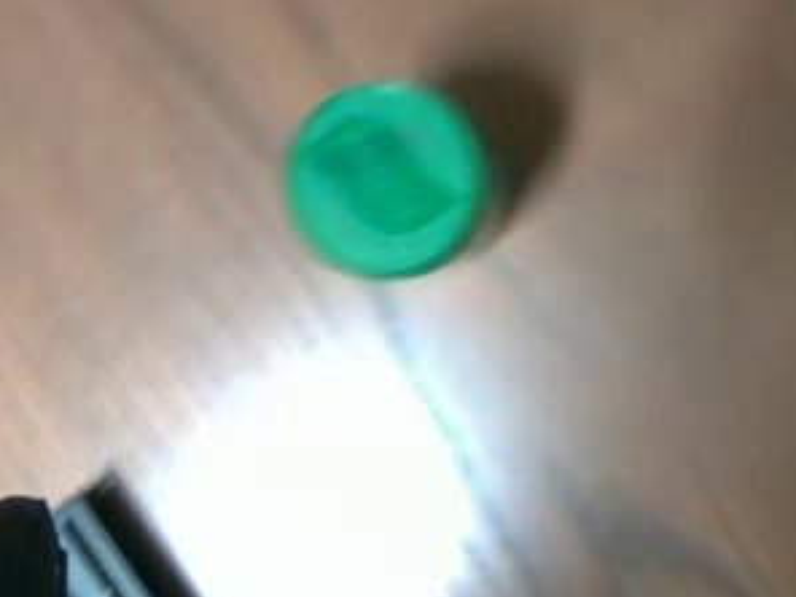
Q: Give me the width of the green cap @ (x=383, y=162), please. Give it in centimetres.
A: About 6.6 cm
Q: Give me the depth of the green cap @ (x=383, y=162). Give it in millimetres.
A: About 287 mm
